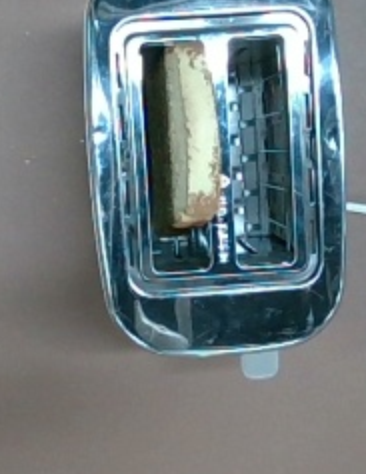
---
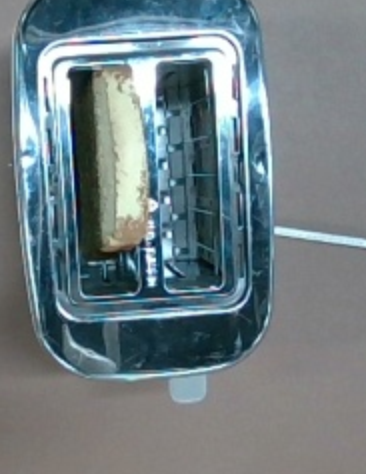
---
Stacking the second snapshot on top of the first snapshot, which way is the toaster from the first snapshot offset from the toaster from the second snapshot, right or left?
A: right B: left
A
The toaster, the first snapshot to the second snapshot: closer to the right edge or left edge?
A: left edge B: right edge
A
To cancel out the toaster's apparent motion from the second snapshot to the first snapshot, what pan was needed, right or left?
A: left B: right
B
